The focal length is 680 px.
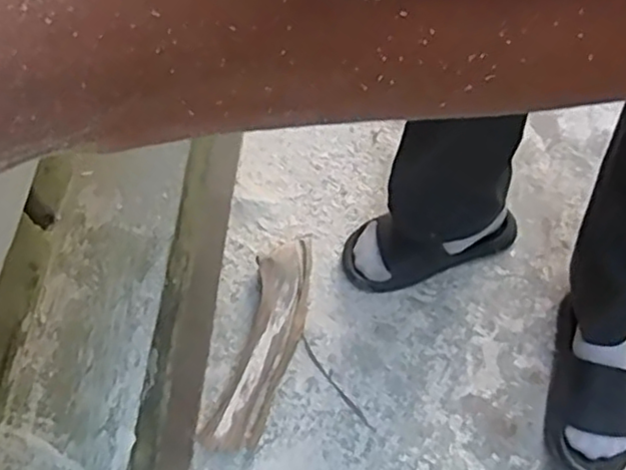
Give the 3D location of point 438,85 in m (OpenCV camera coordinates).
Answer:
(0.040, -0.048, 0.218)

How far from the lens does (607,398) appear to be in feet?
2.997

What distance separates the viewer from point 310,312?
1.025 m

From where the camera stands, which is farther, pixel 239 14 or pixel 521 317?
pixel 521 317

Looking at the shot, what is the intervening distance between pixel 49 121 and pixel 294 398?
32.61 inches

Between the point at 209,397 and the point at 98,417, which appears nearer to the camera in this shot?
the point at 98,417

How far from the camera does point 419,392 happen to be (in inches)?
38.62

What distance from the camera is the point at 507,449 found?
943 millimetres

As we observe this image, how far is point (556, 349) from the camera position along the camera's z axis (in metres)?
1.001

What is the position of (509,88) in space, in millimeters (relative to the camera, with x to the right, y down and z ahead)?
(65, -49, 224)

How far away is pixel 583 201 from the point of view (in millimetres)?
1084

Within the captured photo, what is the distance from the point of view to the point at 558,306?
1.036 meters

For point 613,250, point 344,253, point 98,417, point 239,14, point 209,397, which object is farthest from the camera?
point 344,253

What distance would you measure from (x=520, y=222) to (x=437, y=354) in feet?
0.844

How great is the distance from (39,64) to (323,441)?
0.843m

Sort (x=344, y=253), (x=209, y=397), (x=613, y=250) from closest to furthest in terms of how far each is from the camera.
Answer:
(x=613, y=250) < (x=209, y=397) < (x=344, y=253)

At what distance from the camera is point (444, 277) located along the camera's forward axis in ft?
3.454

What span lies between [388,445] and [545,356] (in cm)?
26.7

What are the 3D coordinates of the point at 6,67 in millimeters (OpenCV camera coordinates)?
(-75, -41, 167)

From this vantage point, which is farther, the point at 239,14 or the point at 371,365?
the point at 371,365

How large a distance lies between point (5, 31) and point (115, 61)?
0.086ft

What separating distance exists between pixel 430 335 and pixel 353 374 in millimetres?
131

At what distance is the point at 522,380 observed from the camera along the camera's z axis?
0.982 meters
